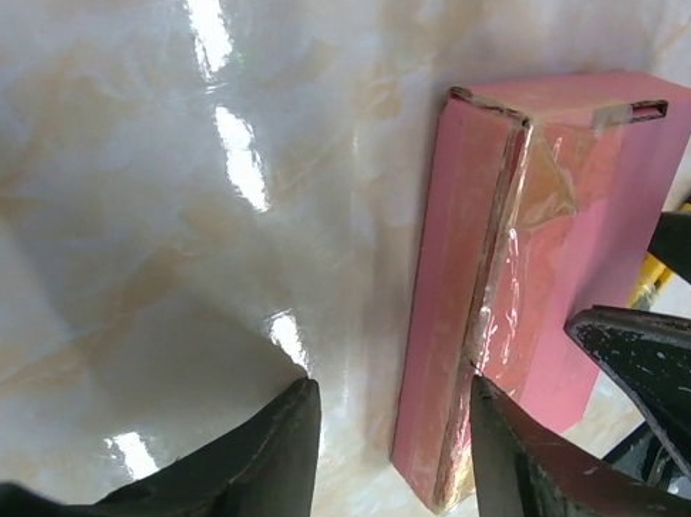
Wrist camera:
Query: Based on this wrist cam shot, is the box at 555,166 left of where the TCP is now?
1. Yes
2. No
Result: 2.
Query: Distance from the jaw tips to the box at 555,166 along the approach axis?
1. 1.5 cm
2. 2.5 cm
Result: 2.
